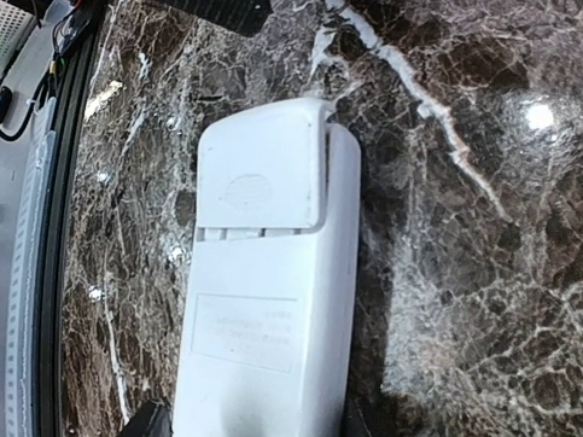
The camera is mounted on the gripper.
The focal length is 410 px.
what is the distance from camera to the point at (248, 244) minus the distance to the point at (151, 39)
-122mm
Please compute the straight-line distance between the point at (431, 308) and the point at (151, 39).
228mm
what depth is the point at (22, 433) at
232mm
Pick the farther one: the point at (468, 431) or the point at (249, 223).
The point at (249, 223)
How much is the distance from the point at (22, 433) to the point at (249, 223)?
272mm
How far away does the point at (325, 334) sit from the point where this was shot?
93mm
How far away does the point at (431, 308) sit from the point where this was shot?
95mm
